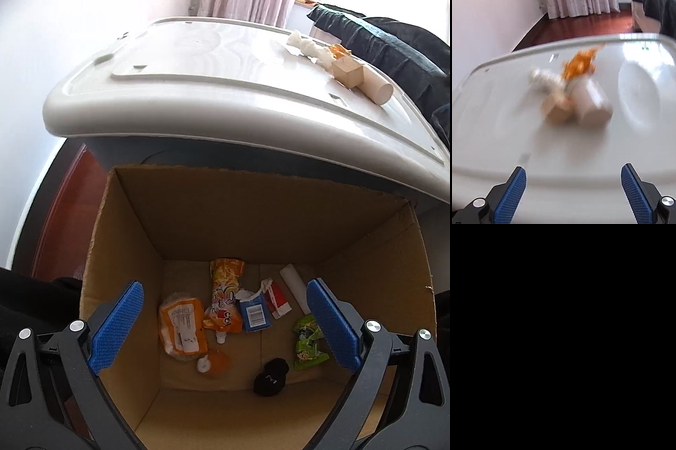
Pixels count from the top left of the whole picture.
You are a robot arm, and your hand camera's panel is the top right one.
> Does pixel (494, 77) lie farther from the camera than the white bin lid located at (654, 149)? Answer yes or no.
yes
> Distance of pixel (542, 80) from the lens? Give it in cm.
I'd estimate 31.6 cm.
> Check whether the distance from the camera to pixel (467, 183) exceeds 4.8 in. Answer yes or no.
yes
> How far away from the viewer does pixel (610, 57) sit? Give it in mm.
I'd say 362 mm.
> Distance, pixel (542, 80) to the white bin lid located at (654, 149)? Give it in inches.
About 8.9 in apart.
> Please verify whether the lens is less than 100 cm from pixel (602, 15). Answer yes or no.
no
